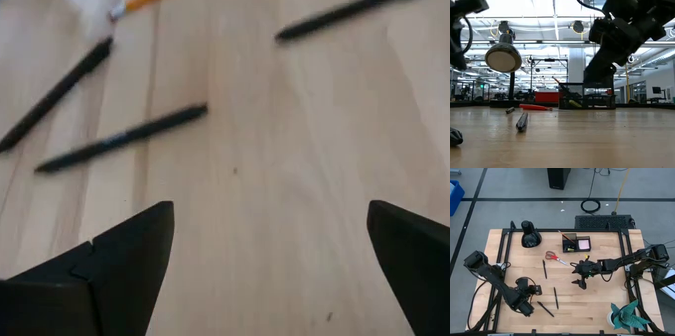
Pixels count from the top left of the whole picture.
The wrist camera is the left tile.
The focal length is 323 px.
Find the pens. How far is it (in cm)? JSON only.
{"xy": [123, 136], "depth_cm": 24.0}
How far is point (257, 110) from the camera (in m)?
0.232
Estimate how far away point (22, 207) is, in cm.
23.9
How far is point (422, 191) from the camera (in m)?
0.180
